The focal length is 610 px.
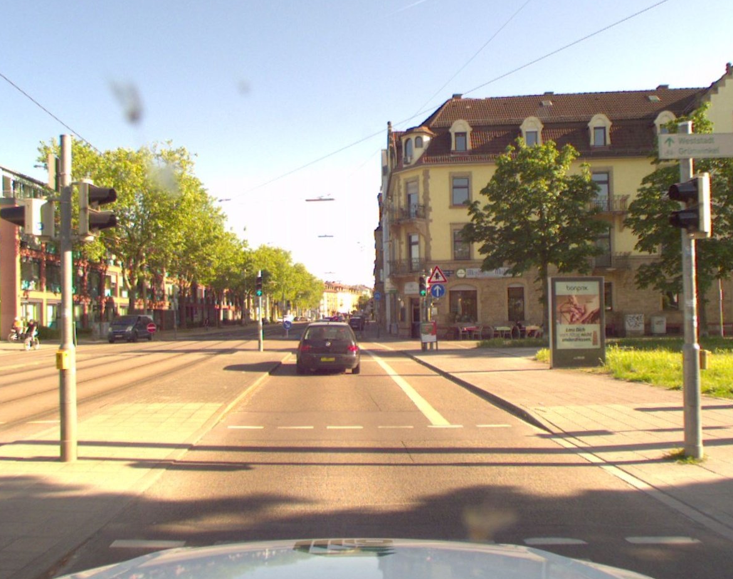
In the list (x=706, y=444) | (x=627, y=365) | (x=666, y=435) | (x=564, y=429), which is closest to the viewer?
(x=706, y=444)

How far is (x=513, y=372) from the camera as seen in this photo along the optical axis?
50.7ft

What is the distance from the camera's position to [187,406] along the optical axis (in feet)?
31.9

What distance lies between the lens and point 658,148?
6.48 metres

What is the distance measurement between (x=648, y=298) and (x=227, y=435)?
3732 cm

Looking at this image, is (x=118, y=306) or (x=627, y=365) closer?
(x=627, y=365)

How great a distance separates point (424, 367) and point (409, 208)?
2503 centimetres

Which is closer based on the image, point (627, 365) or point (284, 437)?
point (284, 437)

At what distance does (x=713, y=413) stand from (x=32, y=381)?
1490 centimetres

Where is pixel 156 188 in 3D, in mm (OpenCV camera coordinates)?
(-16867, -7894, 47790)

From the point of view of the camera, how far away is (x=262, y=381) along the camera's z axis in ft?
46.4

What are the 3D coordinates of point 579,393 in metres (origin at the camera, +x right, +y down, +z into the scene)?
(3.81, 1.88, 11.14)

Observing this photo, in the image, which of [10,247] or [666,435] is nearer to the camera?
[666,435]

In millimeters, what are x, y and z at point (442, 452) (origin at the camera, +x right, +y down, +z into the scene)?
(847, 1845, 6946)

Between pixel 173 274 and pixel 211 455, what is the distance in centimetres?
6675

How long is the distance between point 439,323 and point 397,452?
3348cm

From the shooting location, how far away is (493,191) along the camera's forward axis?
26.6 m

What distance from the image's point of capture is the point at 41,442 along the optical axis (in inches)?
285

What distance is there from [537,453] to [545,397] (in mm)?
3955

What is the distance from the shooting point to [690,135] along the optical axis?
21.2ft

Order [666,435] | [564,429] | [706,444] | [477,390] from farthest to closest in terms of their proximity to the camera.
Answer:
1. [477,390]
2. [564,429]
3. [666,435]
4. [706,444]

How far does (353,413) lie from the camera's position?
31.5 ft

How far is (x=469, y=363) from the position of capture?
18.8 meters
